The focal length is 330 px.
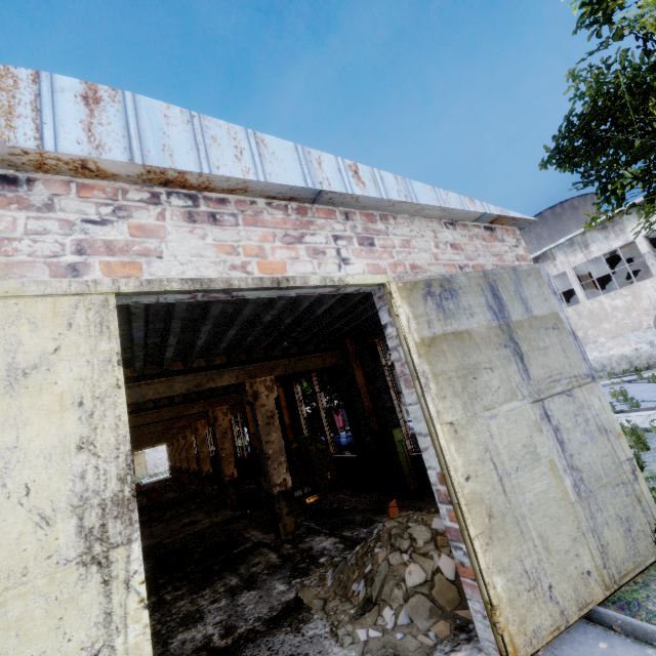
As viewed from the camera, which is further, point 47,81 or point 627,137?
point 627,137

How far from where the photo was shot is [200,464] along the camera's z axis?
18188 mm

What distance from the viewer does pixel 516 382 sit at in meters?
3.98

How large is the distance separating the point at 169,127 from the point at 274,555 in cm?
786

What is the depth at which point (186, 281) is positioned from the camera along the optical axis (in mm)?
2789

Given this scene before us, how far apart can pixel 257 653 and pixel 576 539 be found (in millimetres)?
4016

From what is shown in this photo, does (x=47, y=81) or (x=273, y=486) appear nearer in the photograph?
(x=47, y=81)

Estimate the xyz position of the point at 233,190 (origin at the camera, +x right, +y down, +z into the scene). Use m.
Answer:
(-0.94, -1.37, 3.25)

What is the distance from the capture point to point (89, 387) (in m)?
2.23

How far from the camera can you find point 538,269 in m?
4.77

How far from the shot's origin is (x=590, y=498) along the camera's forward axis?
3.79m

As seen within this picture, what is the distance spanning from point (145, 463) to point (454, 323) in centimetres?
6490

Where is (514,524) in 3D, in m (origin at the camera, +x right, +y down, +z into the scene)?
(1.92, 2.03, 3.39)

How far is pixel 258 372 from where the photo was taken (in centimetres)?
912

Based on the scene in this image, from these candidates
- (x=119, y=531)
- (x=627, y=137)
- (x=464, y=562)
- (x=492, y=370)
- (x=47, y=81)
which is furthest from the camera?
(x=627, y=137)

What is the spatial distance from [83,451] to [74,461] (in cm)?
7

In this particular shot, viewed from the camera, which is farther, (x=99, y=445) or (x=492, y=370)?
(x=492, y=370)

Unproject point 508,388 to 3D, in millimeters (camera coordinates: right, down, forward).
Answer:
(2161, 728, 3918)

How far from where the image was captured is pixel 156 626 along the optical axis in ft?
17.7

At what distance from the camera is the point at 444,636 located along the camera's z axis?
3.56 metres

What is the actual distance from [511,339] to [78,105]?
500cm

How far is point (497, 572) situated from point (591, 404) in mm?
2498

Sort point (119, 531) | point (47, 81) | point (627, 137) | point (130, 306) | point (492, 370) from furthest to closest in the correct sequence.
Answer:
point (627, 137), point (130, 306), point (492, 370), point (47, 81), point (119, 531)
